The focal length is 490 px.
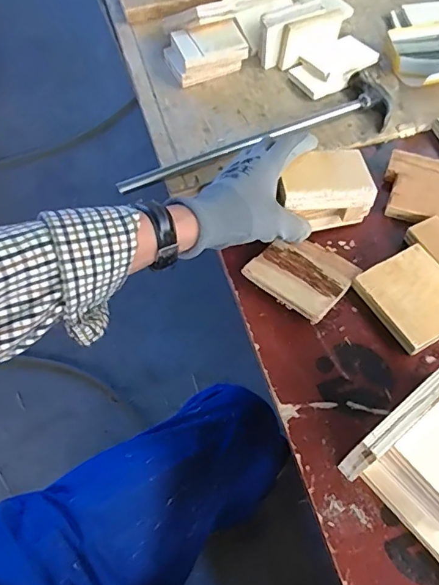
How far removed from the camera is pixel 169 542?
52.7cm

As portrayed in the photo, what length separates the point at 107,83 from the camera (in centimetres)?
155.2

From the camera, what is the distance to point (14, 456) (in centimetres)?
106.6

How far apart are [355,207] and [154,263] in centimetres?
21.6

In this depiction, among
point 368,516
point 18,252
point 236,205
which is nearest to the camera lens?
point 18,252

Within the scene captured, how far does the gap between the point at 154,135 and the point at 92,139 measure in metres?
0.944

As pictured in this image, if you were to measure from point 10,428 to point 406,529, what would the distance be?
0.932 meters

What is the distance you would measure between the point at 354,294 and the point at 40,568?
402mm

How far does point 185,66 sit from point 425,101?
1.046 feet

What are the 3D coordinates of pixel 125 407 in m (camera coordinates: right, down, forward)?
(-0.216, 0.262, 1.113)

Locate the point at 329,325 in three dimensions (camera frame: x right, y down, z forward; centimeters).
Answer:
(10.8, 3.2, 47.8)

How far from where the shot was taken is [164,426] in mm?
578

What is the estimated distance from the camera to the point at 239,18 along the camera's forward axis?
68.3 cm

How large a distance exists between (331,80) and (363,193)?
9.75 inches

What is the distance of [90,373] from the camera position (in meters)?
1.115

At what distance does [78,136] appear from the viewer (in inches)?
57.77

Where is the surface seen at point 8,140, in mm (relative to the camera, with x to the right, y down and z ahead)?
(-630, -454, 1443)

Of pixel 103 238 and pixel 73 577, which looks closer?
pixel 103 238

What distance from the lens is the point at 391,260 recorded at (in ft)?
1.611

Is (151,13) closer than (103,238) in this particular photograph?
No

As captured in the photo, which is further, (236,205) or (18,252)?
(236,205)

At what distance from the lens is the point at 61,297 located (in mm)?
358

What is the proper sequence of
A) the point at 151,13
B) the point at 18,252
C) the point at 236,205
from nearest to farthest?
1. the point at 18,252
2. the point at 236,205
3. the point at 151,13
